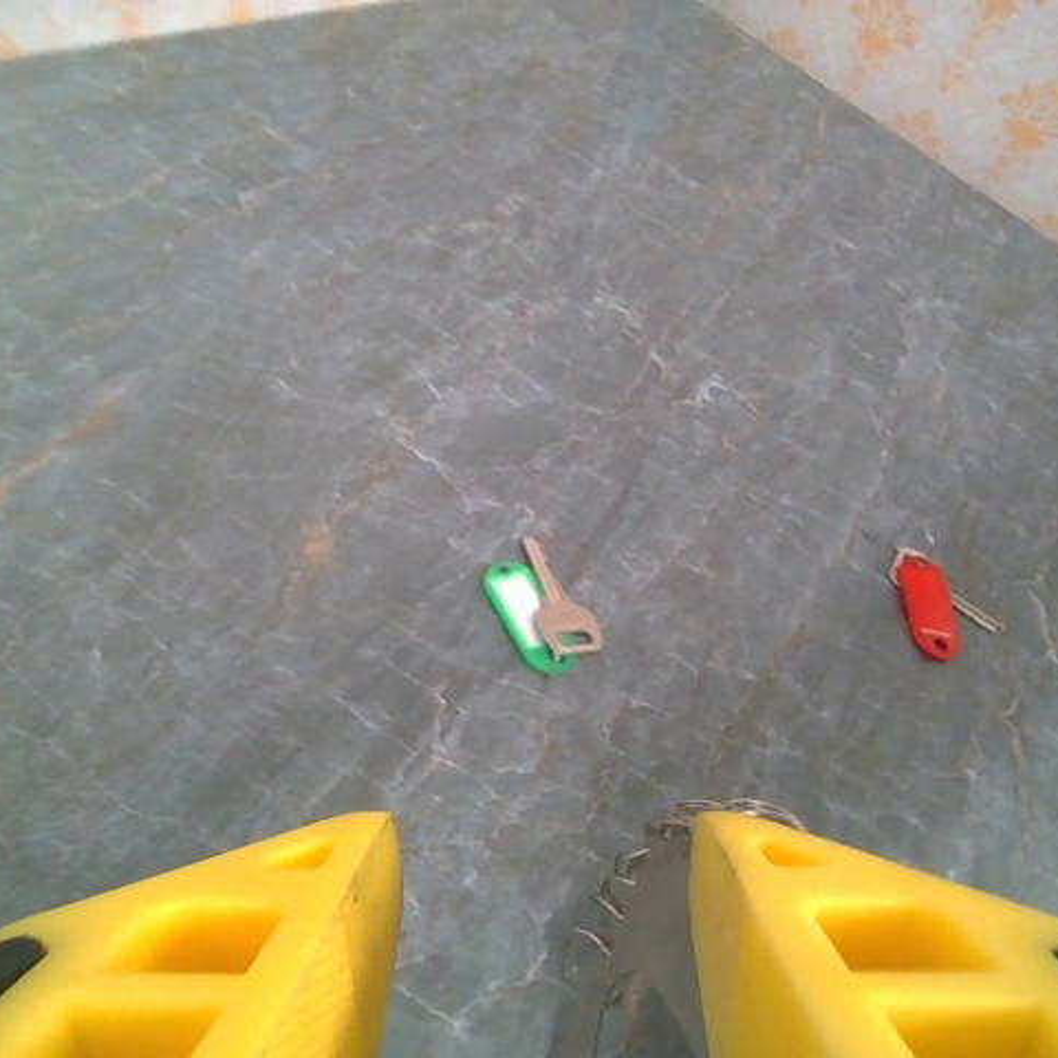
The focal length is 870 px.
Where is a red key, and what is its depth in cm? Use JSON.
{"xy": [924, 600], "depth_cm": 36.4}
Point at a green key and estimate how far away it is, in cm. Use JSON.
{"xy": [538, 611], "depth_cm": 32.0}
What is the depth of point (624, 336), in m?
0.430
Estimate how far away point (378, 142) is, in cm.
48.2
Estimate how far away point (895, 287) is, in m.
0.515
